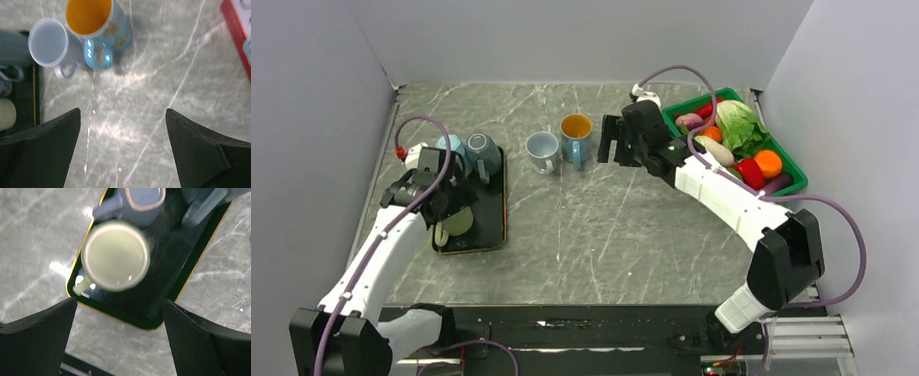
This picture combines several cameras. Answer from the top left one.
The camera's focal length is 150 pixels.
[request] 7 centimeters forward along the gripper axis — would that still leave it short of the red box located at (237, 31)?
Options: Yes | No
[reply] Yes
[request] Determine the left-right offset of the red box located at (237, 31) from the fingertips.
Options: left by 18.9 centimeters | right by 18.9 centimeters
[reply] right by 18.9 centimeters
